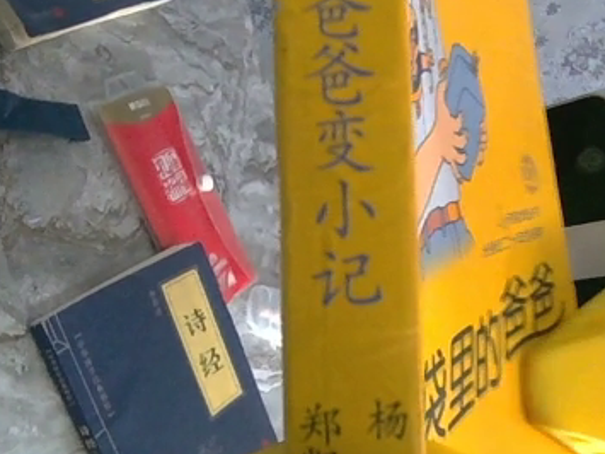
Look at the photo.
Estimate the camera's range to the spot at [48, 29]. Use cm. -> 39.8cm
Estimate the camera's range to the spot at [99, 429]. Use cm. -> 36.3cm
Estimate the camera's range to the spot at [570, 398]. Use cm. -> 14.1cm
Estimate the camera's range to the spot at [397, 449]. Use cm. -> 5.6cm
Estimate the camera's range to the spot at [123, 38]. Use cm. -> 48.7cm
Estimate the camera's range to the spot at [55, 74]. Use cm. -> 41.9cm
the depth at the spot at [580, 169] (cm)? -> 21.4cm
